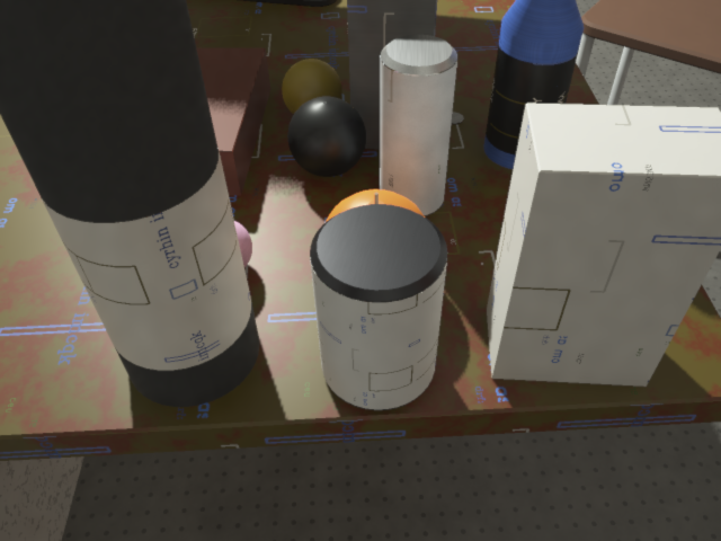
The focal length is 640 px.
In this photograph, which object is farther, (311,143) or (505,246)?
(311,143)

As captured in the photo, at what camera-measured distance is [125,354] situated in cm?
37.3

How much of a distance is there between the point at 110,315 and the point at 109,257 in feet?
0.167

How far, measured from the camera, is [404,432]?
0.408 metres

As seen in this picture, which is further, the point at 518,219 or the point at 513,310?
the point at 513,310

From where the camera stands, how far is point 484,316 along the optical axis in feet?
1.468

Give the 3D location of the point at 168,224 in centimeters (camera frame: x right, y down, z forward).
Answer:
(-9.0, -2.1, 30.0)

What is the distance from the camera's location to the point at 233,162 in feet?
1.699

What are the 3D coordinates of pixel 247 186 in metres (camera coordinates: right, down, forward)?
(-0.098, -0.072, 0.552)

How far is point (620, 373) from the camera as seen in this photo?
1.302 feet

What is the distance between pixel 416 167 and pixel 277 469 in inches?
32.75

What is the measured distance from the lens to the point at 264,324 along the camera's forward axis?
1.464ft

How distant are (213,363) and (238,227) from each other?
117 mm

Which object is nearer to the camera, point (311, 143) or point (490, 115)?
point (311, 143)

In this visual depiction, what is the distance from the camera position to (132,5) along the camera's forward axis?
240 mm

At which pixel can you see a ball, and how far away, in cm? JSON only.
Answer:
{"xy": [327, 136], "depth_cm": 51.0}

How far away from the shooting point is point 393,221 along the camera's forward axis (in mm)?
354

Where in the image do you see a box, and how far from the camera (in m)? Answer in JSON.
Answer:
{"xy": [603, 240], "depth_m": 0.318}

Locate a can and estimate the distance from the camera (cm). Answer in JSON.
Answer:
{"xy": [377, 303], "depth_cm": 32.0}

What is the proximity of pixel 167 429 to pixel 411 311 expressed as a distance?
0.175 m
